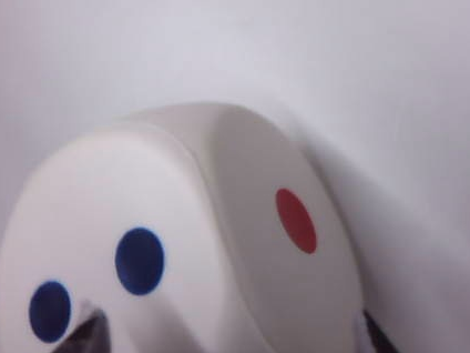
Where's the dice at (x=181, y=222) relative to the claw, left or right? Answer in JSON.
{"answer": "left"}
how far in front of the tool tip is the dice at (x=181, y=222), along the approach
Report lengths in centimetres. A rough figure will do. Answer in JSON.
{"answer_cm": 3}
